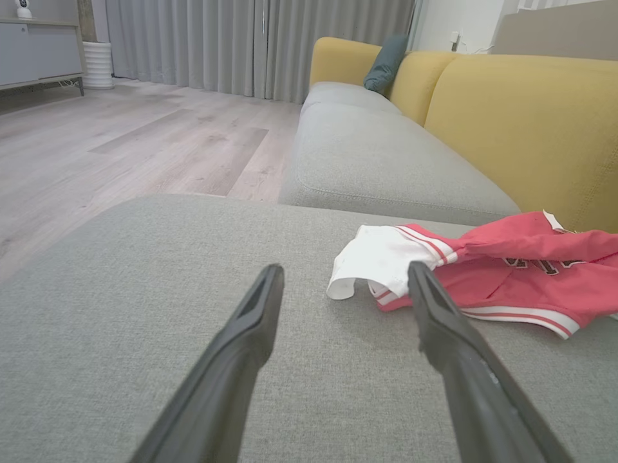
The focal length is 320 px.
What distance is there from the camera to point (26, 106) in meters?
2.16

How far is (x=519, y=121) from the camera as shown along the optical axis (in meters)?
0.81

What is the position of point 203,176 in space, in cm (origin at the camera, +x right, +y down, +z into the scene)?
(-47.4, -24.8, 149.1)

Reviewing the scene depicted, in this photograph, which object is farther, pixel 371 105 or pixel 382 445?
pixel 371 105

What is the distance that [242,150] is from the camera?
1.88m

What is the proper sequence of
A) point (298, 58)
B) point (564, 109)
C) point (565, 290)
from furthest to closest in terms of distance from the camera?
point (298, 58)
point (564, 109)
point (565, 290)

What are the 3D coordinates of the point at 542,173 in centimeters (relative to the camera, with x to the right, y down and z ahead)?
(55.4, -14.1, 68.8)

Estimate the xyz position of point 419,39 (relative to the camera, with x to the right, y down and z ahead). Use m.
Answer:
(0.996, -1.741, 2.783)

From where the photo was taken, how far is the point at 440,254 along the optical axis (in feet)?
0.84

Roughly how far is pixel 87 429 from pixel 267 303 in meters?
0.18

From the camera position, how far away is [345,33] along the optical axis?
3.29m

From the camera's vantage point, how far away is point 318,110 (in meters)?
1.32

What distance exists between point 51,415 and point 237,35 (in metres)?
3.85

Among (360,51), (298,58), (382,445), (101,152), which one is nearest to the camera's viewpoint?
(382,445)

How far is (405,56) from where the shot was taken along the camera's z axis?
2.17 m

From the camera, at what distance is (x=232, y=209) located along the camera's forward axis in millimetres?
454

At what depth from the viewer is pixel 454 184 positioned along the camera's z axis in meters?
0.70

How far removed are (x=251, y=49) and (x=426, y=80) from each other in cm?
244.9

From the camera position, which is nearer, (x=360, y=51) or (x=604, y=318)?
(x=604, y=318)

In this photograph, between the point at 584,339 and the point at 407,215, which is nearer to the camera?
the point at 584,339

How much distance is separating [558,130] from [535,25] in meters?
0.97

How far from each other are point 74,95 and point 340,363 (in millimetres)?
3199

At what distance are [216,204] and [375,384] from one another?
1.105ft
